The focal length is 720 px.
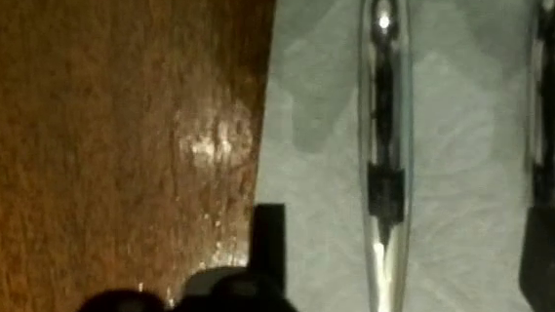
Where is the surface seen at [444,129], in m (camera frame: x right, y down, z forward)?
(0.047, -0.007, 0.201)

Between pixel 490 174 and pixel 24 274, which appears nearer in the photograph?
pixel 490 174

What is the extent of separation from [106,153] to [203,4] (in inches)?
2.08

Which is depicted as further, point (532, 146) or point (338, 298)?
point (338, 298)

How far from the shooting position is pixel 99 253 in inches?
8.68

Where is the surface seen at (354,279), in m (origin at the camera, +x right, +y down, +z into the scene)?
(0.023, 0.037, 0.215)

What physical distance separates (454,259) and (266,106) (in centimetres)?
7.1

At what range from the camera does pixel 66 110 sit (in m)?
0.209

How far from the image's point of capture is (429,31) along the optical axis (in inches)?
7.65

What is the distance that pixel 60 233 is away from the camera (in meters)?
0.220

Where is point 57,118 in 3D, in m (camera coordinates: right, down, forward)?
(-0.065, -0.011, 0.210)

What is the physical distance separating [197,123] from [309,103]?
0.108ft

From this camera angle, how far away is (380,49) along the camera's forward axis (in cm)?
19.6

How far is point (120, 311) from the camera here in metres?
0.112

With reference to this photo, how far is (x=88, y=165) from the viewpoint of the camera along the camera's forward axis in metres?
0.213

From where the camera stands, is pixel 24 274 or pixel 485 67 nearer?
pixel 485 67

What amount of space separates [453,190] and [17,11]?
134 mm

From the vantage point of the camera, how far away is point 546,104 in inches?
7.54

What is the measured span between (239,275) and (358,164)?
0.288 feet

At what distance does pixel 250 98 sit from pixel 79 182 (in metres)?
0.058

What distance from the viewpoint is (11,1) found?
0.664ft
